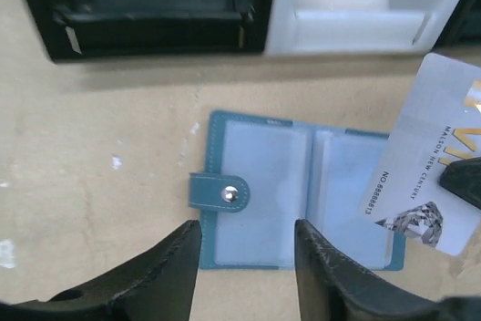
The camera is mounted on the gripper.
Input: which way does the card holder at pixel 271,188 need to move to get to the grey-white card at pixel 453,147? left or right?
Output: right
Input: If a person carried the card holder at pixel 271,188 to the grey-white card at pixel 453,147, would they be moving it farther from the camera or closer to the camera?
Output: closer
